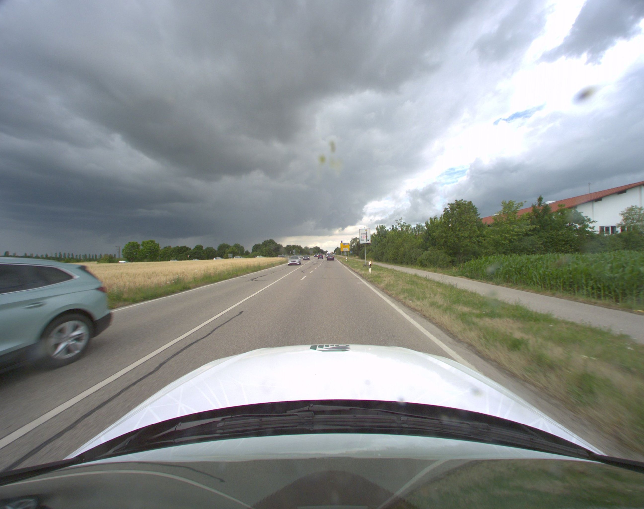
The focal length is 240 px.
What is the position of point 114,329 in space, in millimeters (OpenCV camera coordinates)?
(-3849, 1368, 4375)

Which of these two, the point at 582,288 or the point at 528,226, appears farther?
the point at 528,226

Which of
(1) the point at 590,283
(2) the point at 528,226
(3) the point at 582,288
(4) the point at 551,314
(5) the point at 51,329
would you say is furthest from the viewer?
(2) the point at 528,226

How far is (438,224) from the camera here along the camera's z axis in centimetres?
2816

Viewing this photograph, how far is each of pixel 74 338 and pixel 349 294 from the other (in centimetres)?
719

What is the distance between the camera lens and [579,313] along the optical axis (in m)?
6.15

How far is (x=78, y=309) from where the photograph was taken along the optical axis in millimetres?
3711

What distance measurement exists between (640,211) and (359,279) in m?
34.3

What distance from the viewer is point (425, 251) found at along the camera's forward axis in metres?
25.0

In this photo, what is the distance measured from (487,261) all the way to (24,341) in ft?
65.6

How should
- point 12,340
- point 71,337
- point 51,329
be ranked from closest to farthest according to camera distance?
point 12,340 < point 51,329 < point 71,337

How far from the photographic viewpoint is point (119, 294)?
452cm

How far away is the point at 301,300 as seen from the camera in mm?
8217

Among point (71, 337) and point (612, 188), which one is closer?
point (71, 337)

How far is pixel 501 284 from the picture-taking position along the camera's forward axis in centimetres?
1149

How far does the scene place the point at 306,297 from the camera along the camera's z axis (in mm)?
8660

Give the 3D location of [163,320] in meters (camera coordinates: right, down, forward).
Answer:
(-4.11, 1.66, 6.06)

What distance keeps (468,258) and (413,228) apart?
24.9 metres

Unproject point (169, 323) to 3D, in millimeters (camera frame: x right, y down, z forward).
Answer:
(-3721, 1635, 5704)

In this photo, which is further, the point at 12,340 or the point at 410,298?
the point at 410,298

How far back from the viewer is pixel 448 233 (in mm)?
23737

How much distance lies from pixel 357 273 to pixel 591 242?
23151mm

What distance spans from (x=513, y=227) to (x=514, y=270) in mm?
14636
